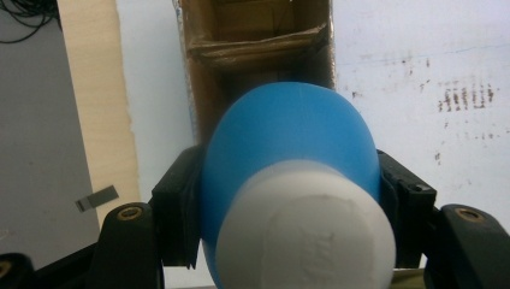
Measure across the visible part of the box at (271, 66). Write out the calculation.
Physical span ≈ 10.3 cm
Edge pixels: (186, 71), (333, 63)
Apparent span = √((333 − 186)² + (71 − 63)²) = 147 px
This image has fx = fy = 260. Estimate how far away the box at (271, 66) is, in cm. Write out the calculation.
Distance = focal length × physical span ÷ apparent span = 260 × 10.3 ÷ 147 = 18.2 cm
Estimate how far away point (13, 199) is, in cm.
107.3
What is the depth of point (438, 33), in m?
0.34
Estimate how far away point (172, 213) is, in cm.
7.3
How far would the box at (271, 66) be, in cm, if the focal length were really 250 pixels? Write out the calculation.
Distance = focal length × physical span ÷ apparent span = 250 × 10.3 ÷ 147 = 17.5 cm
